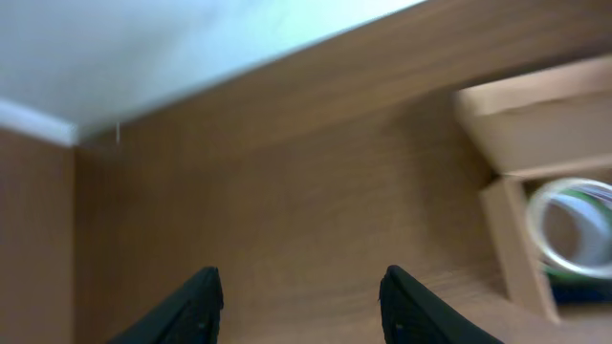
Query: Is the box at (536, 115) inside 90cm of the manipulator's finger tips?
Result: yep
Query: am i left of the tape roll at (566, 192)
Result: yep
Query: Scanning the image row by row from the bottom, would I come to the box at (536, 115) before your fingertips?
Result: Nope.
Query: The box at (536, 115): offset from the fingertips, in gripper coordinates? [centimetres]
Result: 28.6cm right, then 3.1cm down, then 30.4cm forward.
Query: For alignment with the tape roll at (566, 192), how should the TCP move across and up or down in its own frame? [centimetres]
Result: 26.6cm right, then 8.4cm down.
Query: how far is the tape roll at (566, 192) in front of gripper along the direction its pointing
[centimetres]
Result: 20.4cm forward.
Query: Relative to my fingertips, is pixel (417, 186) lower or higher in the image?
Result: Higher.
